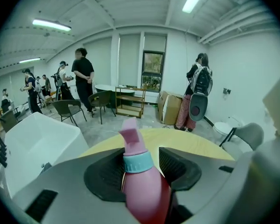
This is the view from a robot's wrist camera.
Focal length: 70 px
Camera distance of point (156, 121)?
Answer: 1.61 metres
Camera distance of point (152, 89)?
Answer: 2.52 metres
Camera distance of point (189, 60)?
Answer: 1.72 metres
Camera distance of point (139, 115)?
Answer: 1.63 metres
Camera distance of point (110, 89)?
Answer: 1.84 metres
